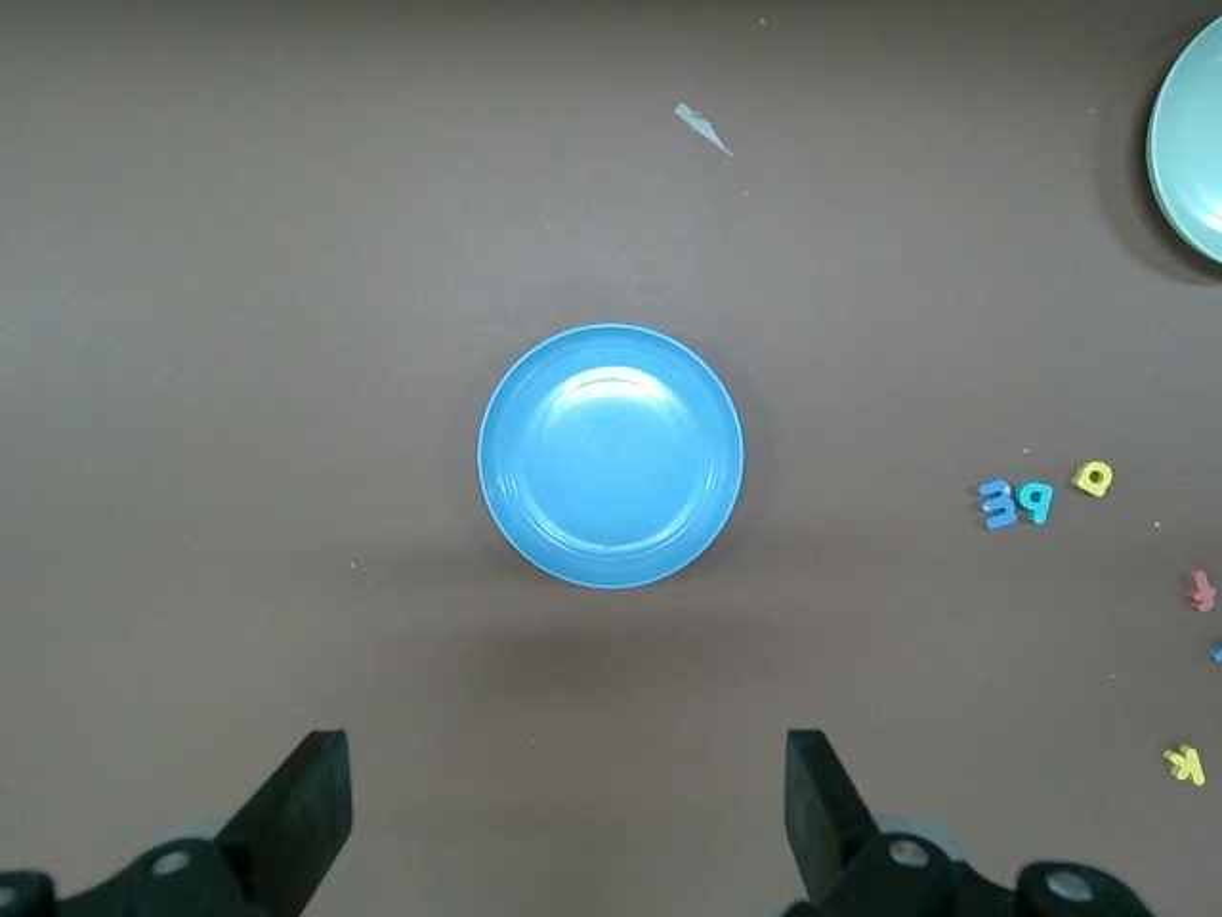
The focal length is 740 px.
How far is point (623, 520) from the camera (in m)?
0.570
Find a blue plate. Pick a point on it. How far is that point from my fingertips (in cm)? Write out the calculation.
Where the fingertips would meet: pixel (570, 746), depth ≈ 16.4 cm
Blue plate: pixel (608, 434), depth ≈ 56.6 cm
Ahead = object depth − fingertip depth = 56.6 − 16.4 = 40.2 cm
Right of the fingertips ≈ 0.4 cm
Down from the fingertips ≈ -8.7 cm
Distance = √(ahead² + right² + down²) = √(40.2² + 0.4² + (-8.7)²) = 41.1 cm
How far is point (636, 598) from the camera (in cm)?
58.7
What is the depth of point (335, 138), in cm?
55.0
